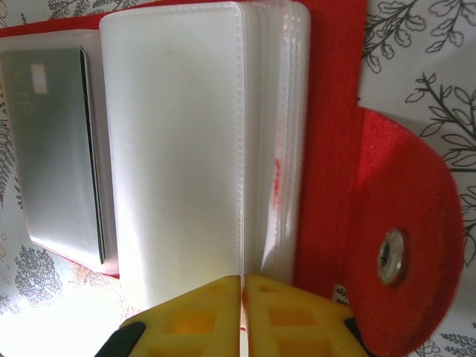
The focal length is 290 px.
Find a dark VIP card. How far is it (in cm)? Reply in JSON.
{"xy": [45, 81], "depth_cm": 11.1}
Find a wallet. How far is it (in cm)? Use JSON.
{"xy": [194, 181], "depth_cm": 8.4}
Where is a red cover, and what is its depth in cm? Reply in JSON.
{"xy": [374, 180], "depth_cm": 6.9}
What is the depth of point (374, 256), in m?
0.068
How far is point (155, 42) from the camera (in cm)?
7.7
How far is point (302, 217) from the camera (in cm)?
8.2
